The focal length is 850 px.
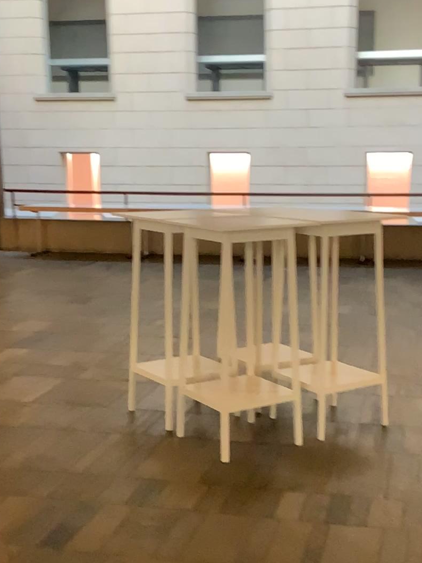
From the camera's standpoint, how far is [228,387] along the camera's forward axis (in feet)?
14.4

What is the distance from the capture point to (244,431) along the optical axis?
4662 millimetres

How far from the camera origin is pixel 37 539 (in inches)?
132

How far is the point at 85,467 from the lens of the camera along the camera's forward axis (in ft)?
13.5

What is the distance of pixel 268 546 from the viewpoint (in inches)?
129

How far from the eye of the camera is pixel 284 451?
4.34m

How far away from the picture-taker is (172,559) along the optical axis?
3.17 metres
